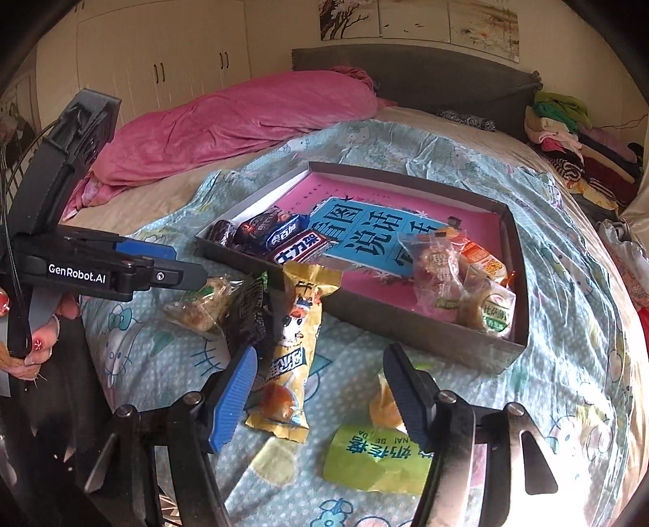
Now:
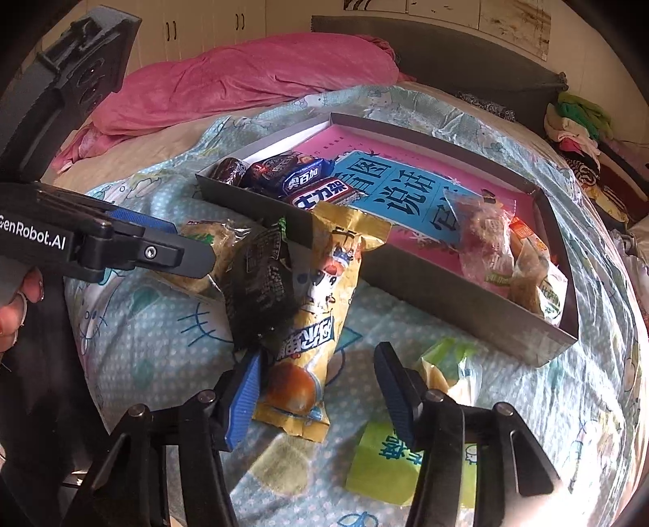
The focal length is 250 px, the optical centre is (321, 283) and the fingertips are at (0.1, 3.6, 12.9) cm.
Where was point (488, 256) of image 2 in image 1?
[436, 285]
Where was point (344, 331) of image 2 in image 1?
[317, 358]
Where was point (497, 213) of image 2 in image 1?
[444, 246]
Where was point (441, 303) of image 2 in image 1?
[398, 330]
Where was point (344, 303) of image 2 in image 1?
[312, 337]
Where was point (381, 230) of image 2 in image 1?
[336, 278]
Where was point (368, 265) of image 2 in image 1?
[334, 305]
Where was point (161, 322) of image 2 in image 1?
[178, 358]
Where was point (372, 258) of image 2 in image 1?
[335, 300]
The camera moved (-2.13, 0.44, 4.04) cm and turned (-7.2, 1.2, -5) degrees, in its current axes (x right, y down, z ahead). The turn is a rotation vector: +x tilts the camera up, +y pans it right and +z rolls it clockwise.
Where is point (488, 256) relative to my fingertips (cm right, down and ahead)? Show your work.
In image 1: (436, 285)
Lens distortion: too large to triangulate
Estimated depth ≈ 12.4 cm
Right of the camera ≈ 9.9 cm
Down from the camera ≈ -1.6 cm
From the fingertips = (right, down, depth) - fingertips = (9.9, -1.6, 12.4) - (0.1, 3.6, 12.9) = (9.8, -5.2, -0.5) cm
Between the fingers? no
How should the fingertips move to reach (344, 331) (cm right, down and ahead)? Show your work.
In image 1: (317, 358)
Lens distortion: small
With the camera's turn undone = (317, 358) rotated by (7.2, -1.2, 5) degrees = (307, 324)
Parallax in x = 307 - 344 = -37 px
Pixels from centre = 307 - 321 = -14 px
Depth = (focal length · move right - pixels from centre · move ahead) / parallax = (250 · (-2.13) - (-14) · 4.04) / (-37) = (-532.5 - (-56.56)) / (-37) = -475.94 / (-37) = 12.9 cm
Right of the camera = (x - centre x) · depth / focal length = (344 - 321) · 12.9 / 250 = 1.2 cm
Down from the camera = (y - centre y) · depth / focal length = (331 - 283) · 12.9 / 250 = 2.5 cm
From the fingertips = (right, down, depth) - fingertips = (1.2, 2.5, 12.9) - (0.1, 3.6, 12.9) = (1.1, -1.1, 0.0) cm
Between the fingers? maybe
